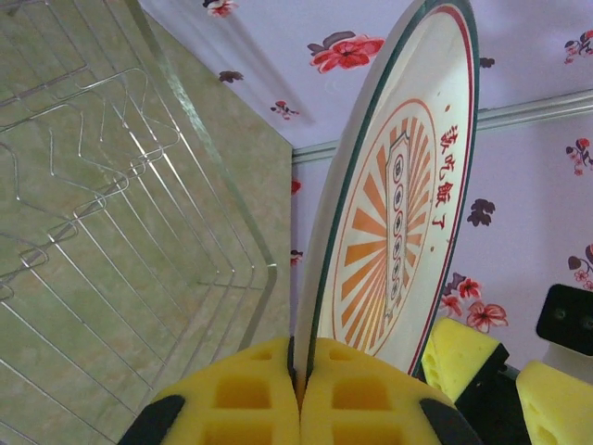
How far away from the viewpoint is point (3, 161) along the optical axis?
1.025ft

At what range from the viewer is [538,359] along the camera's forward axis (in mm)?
623

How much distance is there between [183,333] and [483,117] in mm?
673

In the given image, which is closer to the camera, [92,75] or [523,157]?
[92,75]

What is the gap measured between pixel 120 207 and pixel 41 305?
0.132 meters

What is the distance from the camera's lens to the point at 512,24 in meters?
0.510

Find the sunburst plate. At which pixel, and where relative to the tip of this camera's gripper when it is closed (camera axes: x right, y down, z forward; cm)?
(389, 213), offset (3.6, -3.3, 4.9)

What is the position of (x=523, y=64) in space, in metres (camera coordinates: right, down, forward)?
(0.371, -0.257, 0.587)

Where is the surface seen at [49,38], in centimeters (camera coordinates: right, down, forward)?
(-24.6, -18.3, 36.0)

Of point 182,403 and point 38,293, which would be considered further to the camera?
point 38,293

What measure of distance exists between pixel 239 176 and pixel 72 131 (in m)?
0.305

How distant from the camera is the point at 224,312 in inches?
22.45

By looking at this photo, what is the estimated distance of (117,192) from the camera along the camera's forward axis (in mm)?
409

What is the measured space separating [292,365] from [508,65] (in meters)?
0.684

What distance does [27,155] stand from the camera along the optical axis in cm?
33.0

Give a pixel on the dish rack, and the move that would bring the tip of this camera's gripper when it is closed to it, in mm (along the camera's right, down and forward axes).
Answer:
[111, 185], offset (-209, -71, 312)

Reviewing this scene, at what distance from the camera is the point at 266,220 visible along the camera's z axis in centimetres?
71.9

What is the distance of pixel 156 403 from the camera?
6.1 centimetres

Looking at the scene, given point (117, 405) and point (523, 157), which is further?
point (523, 157)
